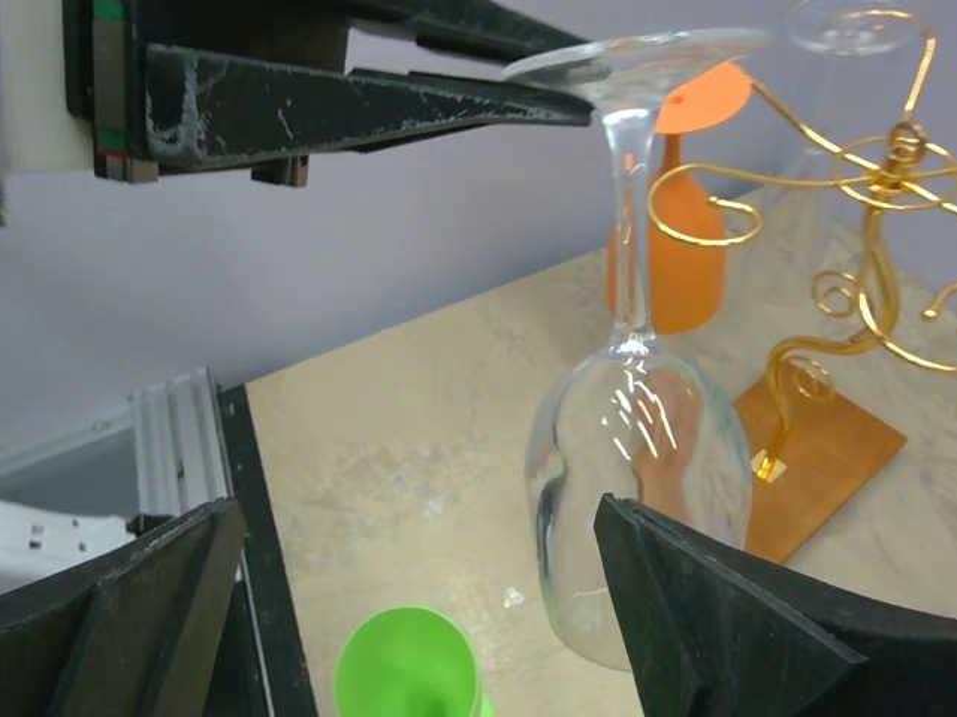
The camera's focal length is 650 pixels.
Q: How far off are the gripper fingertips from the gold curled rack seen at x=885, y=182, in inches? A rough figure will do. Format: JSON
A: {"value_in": 13}
